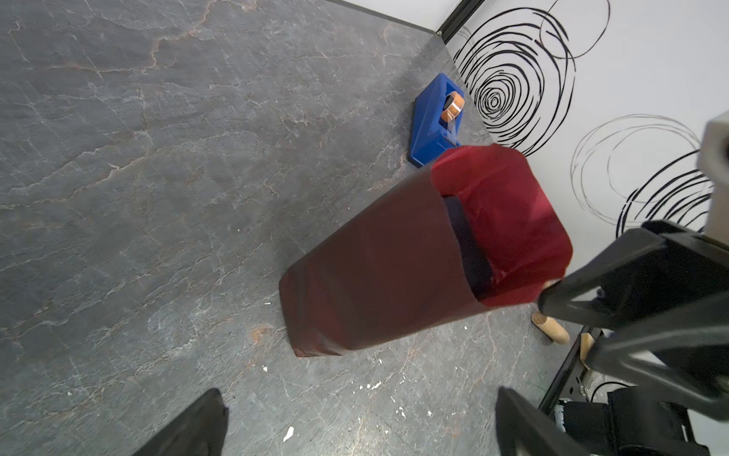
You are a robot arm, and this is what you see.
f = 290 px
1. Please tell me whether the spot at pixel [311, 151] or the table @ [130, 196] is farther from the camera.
spot at pixel [311, 151]
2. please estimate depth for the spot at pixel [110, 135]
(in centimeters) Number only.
25
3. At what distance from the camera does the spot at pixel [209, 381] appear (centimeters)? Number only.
22
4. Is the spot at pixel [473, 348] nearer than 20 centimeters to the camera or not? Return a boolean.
false
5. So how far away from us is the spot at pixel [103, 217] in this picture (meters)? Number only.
0.23
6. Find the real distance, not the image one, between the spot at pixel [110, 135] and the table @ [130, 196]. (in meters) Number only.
0.05
